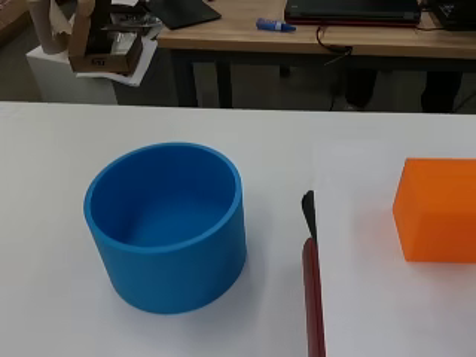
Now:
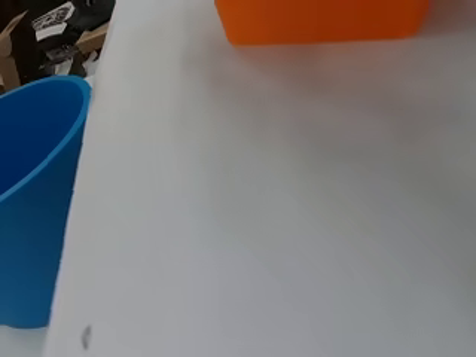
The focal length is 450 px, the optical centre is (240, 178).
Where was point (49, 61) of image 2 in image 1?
[112, 25]
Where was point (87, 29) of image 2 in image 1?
[167, 25]
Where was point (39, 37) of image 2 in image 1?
[113, 2]
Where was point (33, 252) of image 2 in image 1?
[184, 272]
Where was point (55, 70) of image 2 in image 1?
[118, 38]
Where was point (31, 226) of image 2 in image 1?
[192, 260]
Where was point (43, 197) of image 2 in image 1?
[206, 246]
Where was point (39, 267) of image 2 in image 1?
[181, 281]
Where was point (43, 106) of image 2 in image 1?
[190, 158]
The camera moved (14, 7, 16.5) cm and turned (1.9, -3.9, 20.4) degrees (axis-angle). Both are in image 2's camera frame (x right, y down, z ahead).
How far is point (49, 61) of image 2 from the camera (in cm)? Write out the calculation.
Match in image 1: (112, 25)
Lens distortion: small
Without the rotation = (112, 25) rotated by (-1.9, 3.9, -20.4) degrees = (104, 91)
Parallax in x = 104 - 49 = 55 px
Pixels from centre = 104 - 240 = -136 px
Depth = (focal length × move right - pixels from centre × move ahead) / parallax = (450 × 14 - (-136) × 16.5) / 55 = (6300 - (-2244)) / 55 = 8544 / 55 = 155.3 cm
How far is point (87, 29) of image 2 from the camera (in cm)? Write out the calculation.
Match in image 1: (167, 25)
Lens distortion: small
Without the rotation = (167, 25) rotated by (-1.9, 3.9, -20.4) degrees = (153, 72)
Parallax in x = 153 - 87 = 66 px
Pixels from centre = 153 - 240 = -87 px
Depth = (focal length × move right - pixels from centre × move ahead) / parallax = (450 × 14 - (-87) × 16.5) / 66 = (6300 - (-1435.5)) / 66 = 7735.5 / 66 = 117.2 cm
